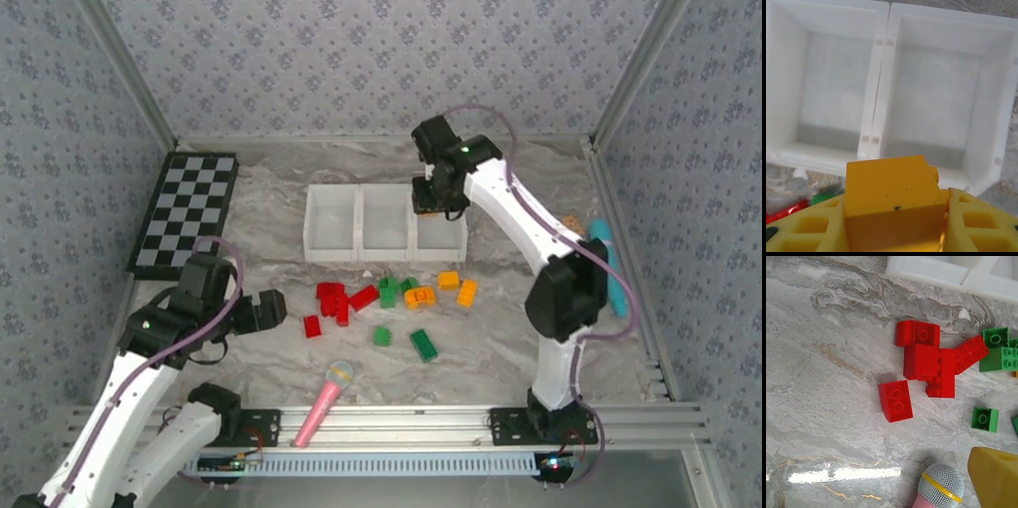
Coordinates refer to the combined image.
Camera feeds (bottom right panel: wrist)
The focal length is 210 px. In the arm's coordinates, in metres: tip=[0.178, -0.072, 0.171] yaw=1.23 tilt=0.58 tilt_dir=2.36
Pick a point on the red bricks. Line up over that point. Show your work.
Red bricks: pixel (927, 358)
Spot straight below the gripper: (828, 420)
Gap right in the image ≈ 0.117 m
Gap up in the image ≈ 0.076 m
Image right, in the arm's axes = (cos(yaw), sin(yaw)) = (cos(1.23), sin(1.23)) = (0.334, 0.942)
Image up, in the arm's axes = (-sin(yaw), cos(yaw)) = (-0.942, 0.334)
Move = gap right * image right + gap up * image up = 0.117 * (0.334, 0.942) + 0.076 * (-0.942, 0.334) = (-0.033, 0.136) m
Goal = tip + move = (0.178, -0.072) + (-0.033, 0.136) = (0.145, 0.064) m
Distance to move = sqrt((-0.033)^2 + 0.136^2) = 0.140 m
Lined up already (within 0.02 m)? 0.140 >= 0.02, so no
